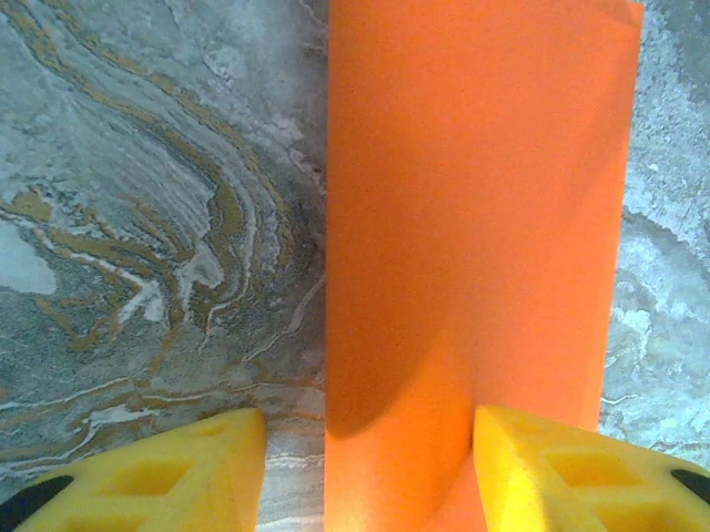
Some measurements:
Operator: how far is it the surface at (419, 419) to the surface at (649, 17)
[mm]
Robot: 120 millimetres.
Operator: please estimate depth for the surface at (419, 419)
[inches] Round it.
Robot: 4 inches.
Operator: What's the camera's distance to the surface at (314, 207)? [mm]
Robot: 90 millimetres.
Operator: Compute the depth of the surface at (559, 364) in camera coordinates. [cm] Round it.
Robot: 12 centimetres.
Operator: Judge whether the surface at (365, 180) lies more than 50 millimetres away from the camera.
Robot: Yes.
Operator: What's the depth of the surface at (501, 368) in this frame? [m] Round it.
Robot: 0.11 metres.
